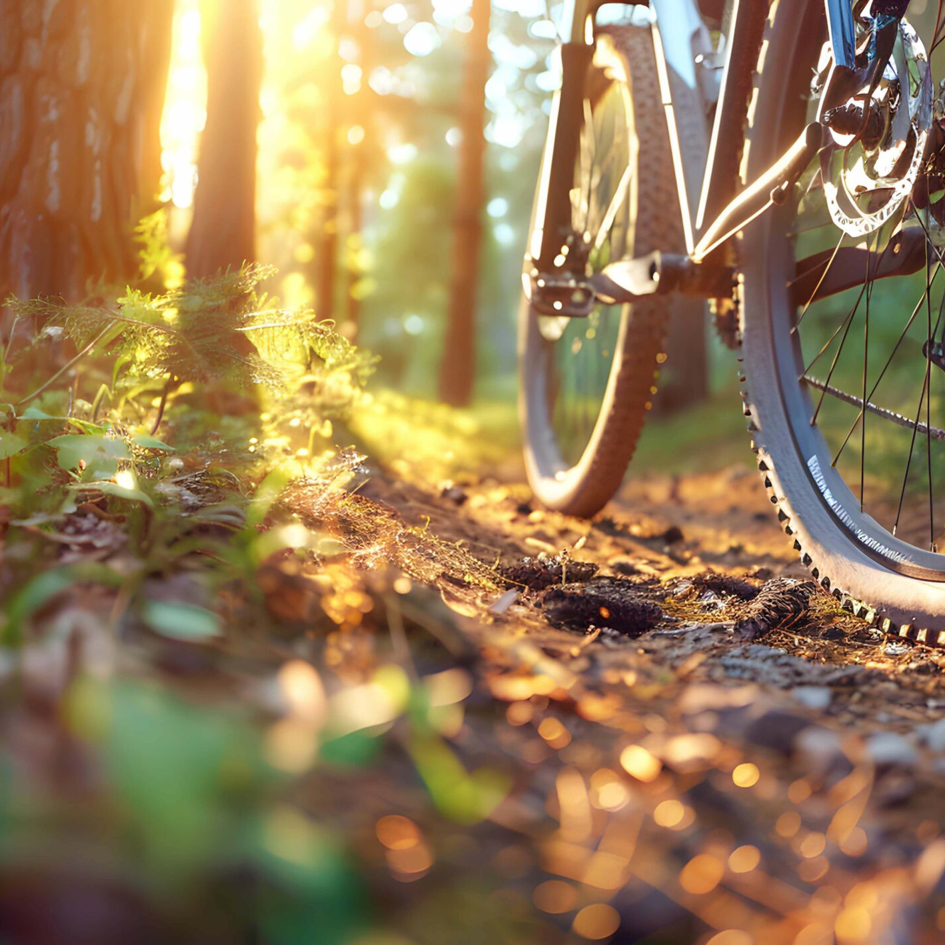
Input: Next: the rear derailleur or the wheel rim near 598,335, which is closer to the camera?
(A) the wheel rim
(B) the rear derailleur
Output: B
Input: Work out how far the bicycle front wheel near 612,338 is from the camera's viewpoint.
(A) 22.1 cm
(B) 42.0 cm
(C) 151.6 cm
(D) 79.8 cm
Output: C
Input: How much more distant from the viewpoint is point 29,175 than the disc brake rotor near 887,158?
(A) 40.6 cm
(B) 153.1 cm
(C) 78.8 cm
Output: A
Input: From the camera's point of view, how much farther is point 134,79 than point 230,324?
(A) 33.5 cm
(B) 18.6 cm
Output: A
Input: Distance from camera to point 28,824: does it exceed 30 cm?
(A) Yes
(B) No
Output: A
